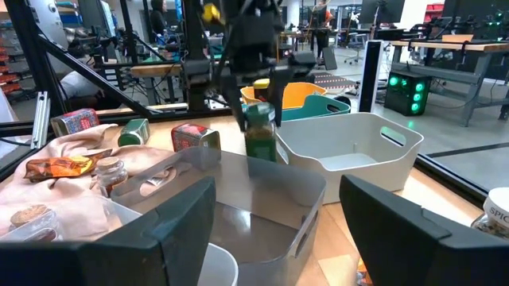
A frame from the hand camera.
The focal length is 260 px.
Is the silver-capped spice jar at (x=491, y=222) to the gripper's left or to its right?
right
How far forward until the jaws are level with the silver-capped spice jar at (x=491, y=222)?
2.4 in
